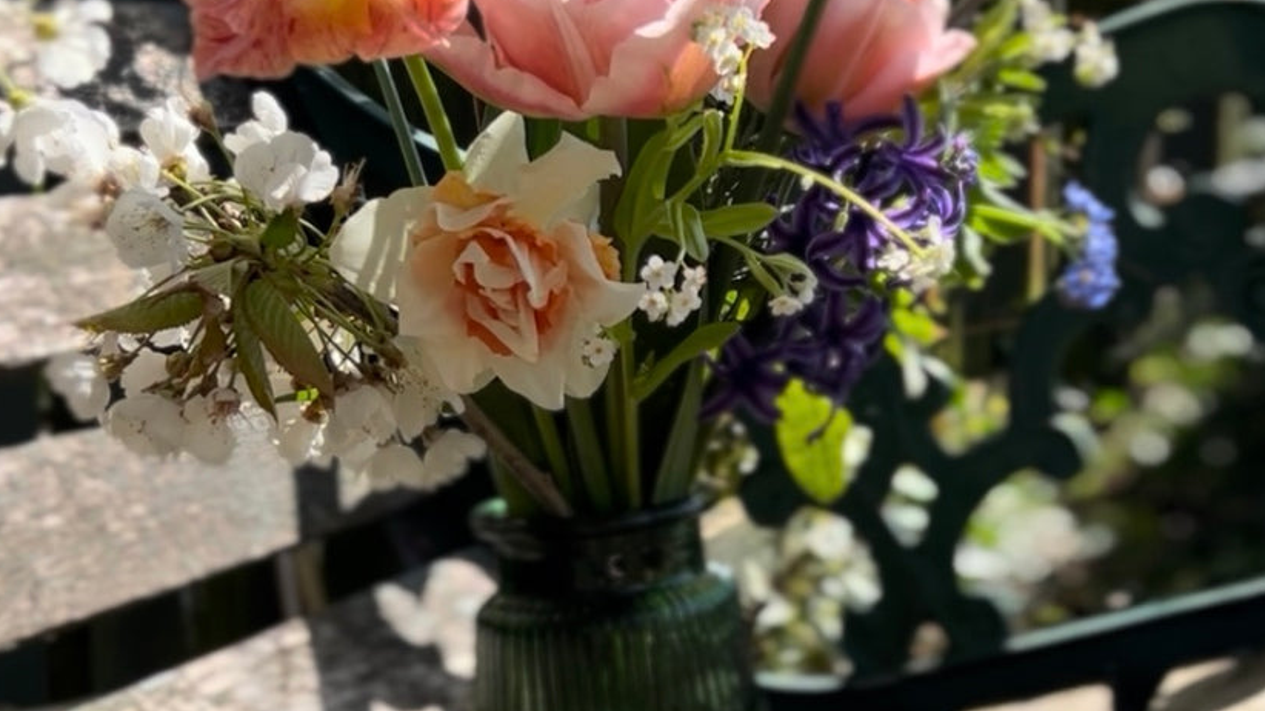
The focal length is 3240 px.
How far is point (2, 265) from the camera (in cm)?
108.3
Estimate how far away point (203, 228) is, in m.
0.89
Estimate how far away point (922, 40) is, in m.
0.98
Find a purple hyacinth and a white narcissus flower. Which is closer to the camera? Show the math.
Purple hyacinth: at (844, 256), depth ≈ 96.6 cm
White narcissus flower: at (497, 265), depth ≈ 85.8 cm
Compare the depths: 85.8 < 96.6
Closer to the camera: white narcissus flower
